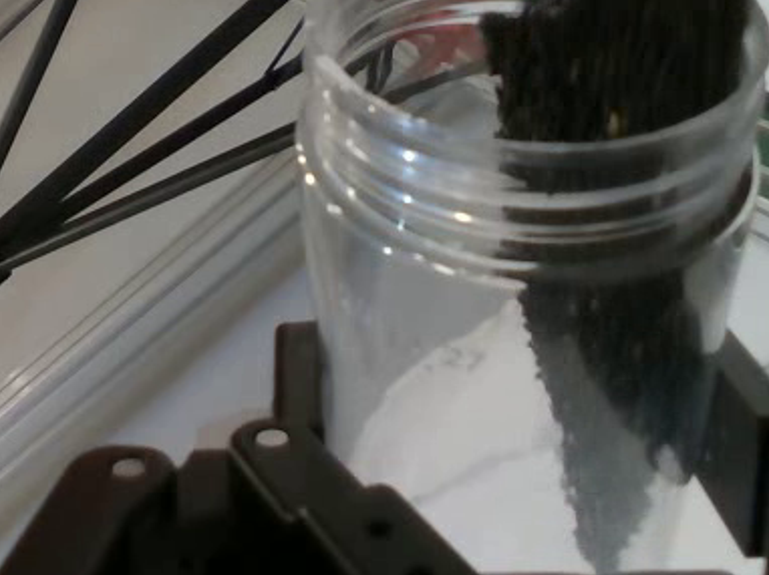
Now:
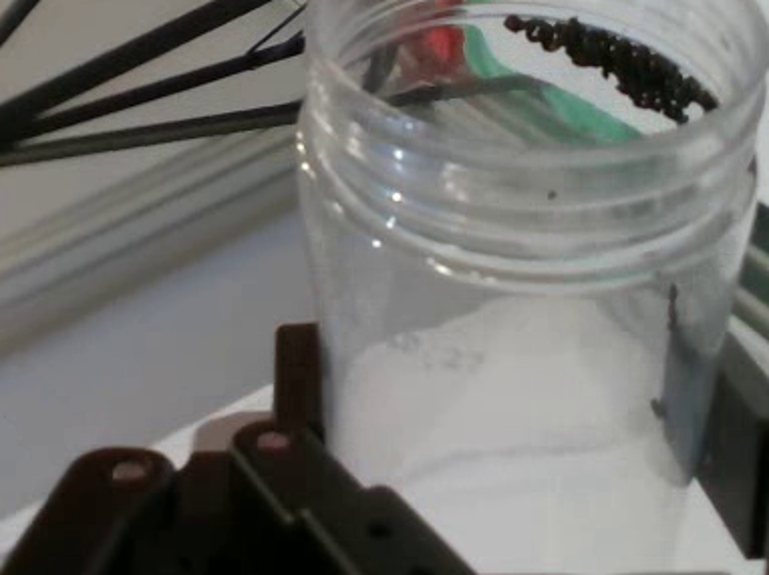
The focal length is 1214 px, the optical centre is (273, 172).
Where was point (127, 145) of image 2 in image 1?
[161, 200]
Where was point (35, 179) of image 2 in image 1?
[108, 248]
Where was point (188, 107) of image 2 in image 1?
[236, 139]
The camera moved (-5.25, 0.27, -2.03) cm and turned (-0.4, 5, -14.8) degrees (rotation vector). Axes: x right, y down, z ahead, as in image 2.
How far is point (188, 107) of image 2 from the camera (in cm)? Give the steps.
Same point in image 1: (236, 139)
Lens distortion: small
With the camera's turn undone = (236, 139) rotated by (0.4, -5, 14.8) degrees = (141, 108)
Disparity in x = 141 - 188 = -47 px
Pixels from centre = 141 - 273 = -132 px
Depth = (focal length * move right - pixels from centre * move ahead) / disparity = (1214 * (-5.25) - (-132) * (-2.03)) / (-47) = (-6373.5 - 267.96) / (-47) = -6641.46 / (-47) = 141.3 cm
